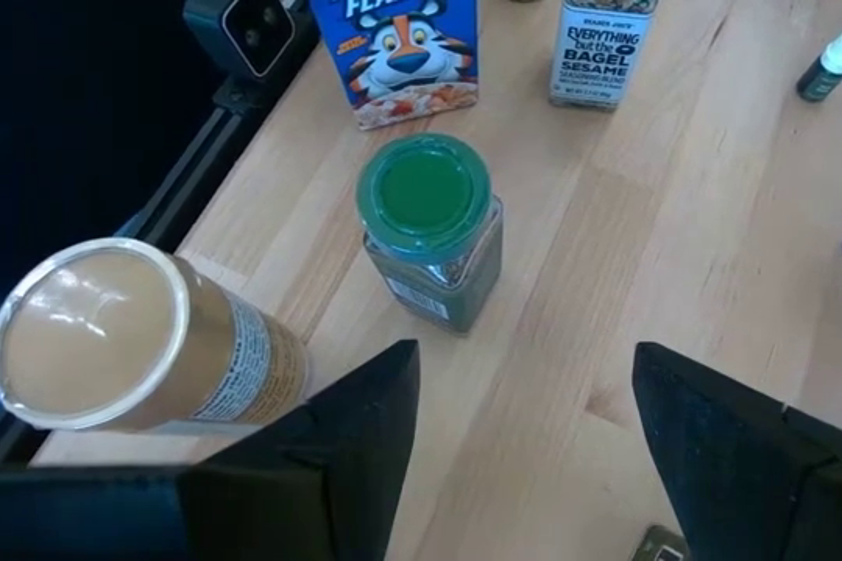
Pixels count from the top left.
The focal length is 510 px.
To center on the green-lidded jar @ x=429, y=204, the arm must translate left.
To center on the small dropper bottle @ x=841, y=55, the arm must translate right.
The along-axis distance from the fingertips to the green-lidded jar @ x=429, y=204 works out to 2.6 in.
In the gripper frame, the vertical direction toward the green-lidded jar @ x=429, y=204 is up.
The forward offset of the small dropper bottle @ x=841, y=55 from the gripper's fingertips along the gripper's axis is 7.9 in.
